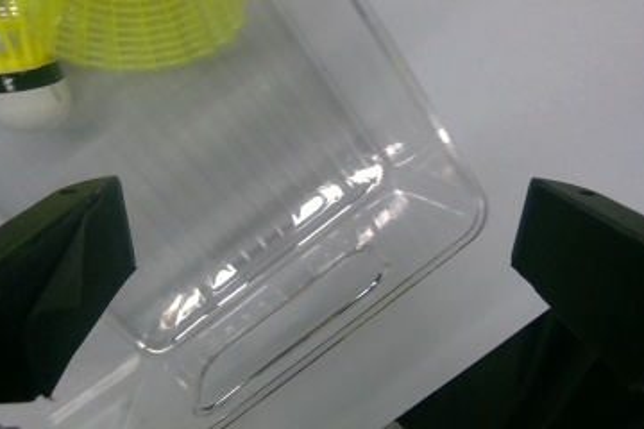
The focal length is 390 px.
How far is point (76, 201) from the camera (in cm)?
7.2
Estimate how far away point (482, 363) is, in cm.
25.5
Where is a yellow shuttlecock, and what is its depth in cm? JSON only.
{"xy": [120, 34], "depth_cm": 14.5}
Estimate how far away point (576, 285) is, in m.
0.07
